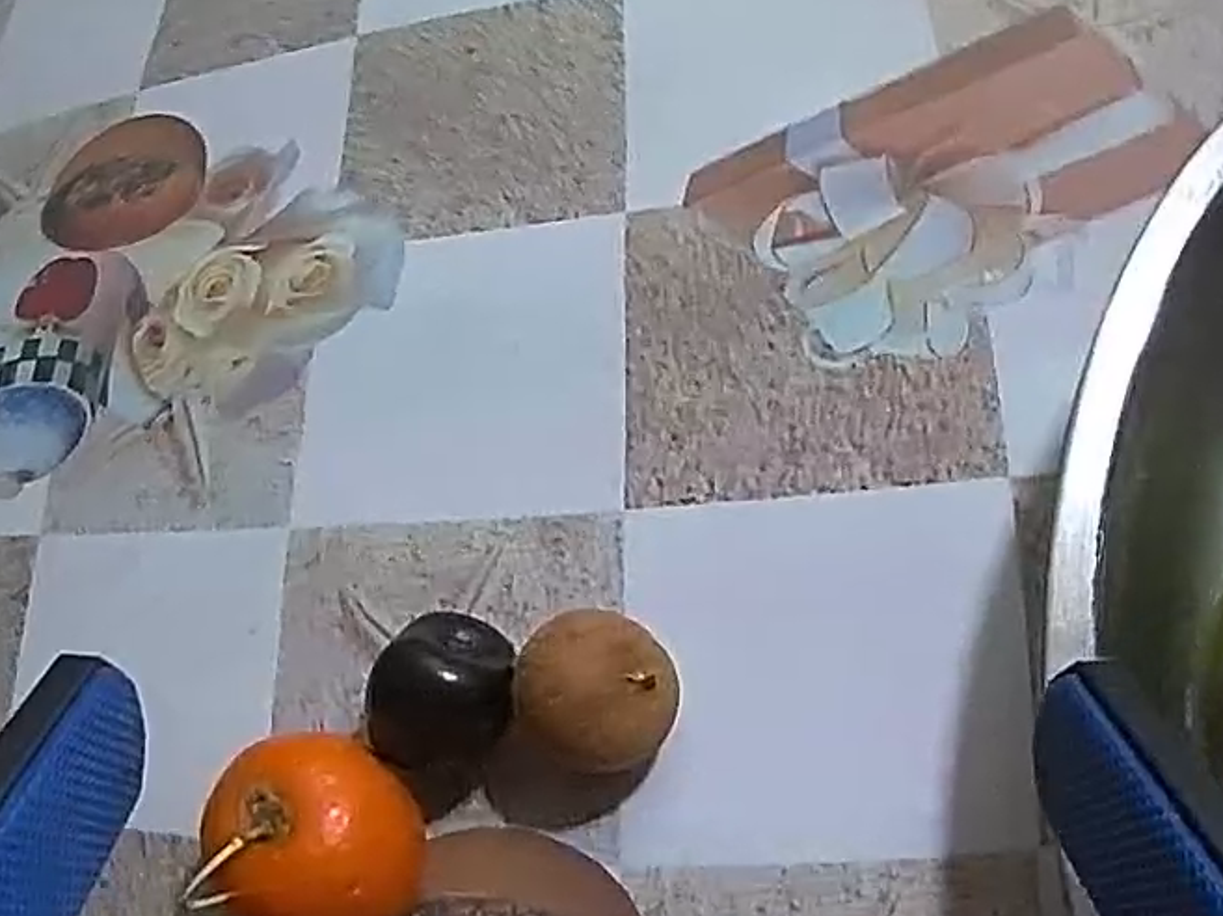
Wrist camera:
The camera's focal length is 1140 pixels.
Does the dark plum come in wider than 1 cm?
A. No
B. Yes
B
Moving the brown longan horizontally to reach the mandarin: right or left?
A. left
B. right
A
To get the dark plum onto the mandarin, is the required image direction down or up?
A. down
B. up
A
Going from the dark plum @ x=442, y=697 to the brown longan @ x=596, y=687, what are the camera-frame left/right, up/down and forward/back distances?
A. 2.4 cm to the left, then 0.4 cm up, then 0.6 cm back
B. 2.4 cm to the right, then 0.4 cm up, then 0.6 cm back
B
